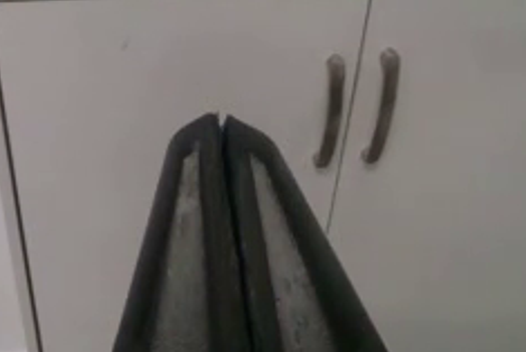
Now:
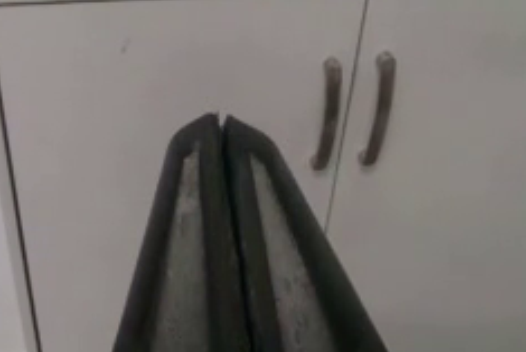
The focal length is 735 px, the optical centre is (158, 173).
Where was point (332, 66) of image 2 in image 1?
[336, 63]
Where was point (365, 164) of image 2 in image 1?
[369, 162]
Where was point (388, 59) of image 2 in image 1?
[392, 56]
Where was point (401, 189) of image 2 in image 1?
[404, 187]
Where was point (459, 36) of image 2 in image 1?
[463, 34]
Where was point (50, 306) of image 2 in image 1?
[50, 304]
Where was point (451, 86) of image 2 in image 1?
[454, 84]
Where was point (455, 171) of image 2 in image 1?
[458, 169]
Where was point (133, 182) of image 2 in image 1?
[134, 180]
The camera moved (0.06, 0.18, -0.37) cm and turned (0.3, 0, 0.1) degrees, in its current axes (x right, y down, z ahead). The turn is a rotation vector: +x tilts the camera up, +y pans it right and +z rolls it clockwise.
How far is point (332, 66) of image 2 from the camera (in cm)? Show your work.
Match in image 1: (336, 63)
Lens distortion: small
Corrected for the turn = (336, 63) rotated by (-0.3, 0, -0.1) degrees = (336, 67)
Disparity in x = 336 − 332 = 4 px, too small to triangulate
Depth ≈ 55.5 cm
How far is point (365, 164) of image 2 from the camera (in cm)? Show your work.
Match in image 1: (369, 162)
Lens distortion: small
Corrected for the turn = (369, 162) rotated by (-0.3, 0, -0.1) degrees = (369, 165)
Disparity in x = 369 − 365 = 4 px, too small to triangulate
Depth ≈ 61.9 cm
